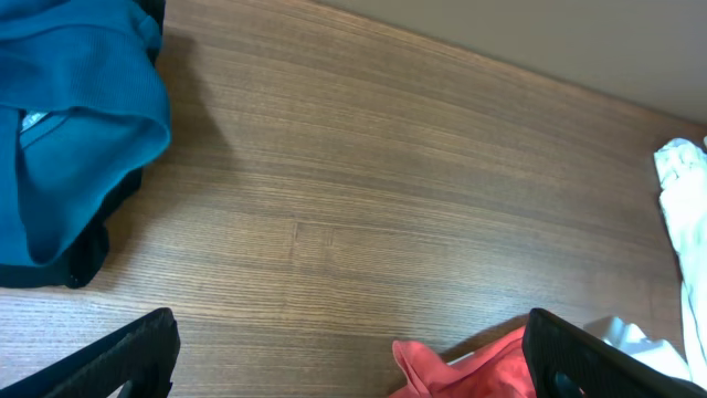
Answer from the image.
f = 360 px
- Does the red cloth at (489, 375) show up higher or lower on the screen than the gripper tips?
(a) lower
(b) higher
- (a)
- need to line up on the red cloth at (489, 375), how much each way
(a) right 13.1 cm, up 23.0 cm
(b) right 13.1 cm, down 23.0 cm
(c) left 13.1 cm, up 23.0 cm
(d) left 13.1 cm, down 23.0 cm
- (b)
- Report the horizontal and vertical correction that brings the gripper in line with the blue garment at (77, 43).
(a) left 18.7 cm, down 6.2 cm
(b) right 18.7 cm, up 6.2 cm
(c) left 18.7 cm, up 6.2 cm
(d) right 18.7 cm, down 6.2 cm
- (c)
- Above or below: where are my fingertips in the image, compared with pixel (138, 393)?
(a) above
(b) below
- (a)
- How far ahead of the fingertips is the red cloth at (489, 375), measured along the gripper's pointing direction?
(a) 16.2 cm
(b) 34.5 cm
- (a)
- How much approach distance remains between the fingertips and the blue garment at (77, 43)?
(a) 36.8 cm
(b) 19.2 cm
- (b)
